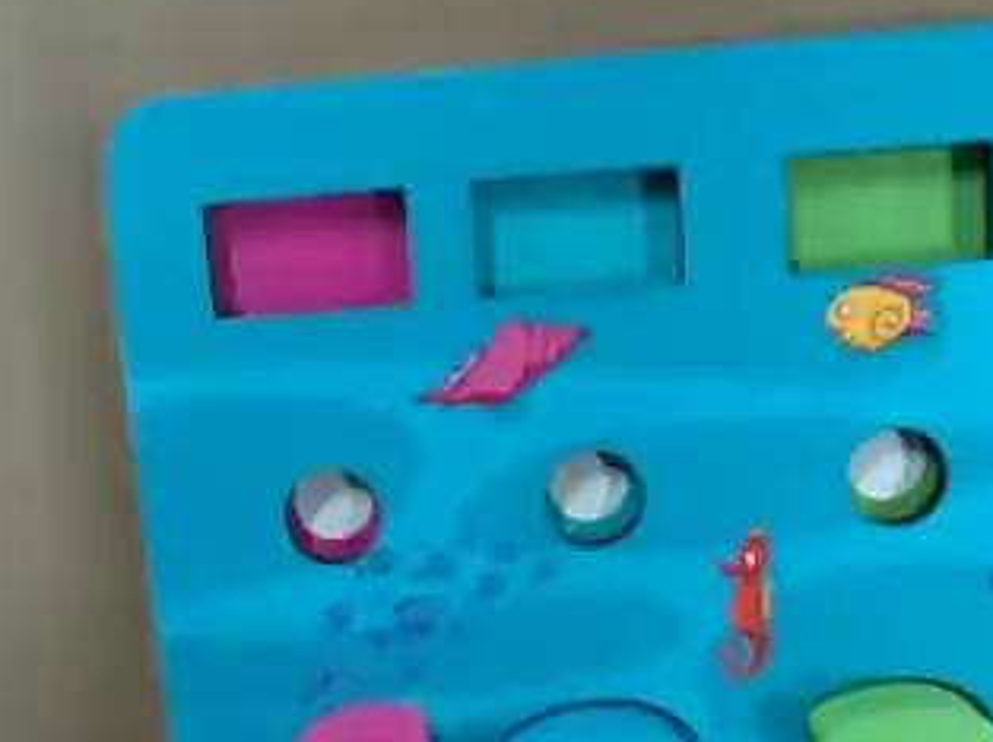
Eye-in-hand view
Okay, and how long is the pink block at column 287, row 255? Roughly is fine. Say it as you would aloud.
Three centimetres
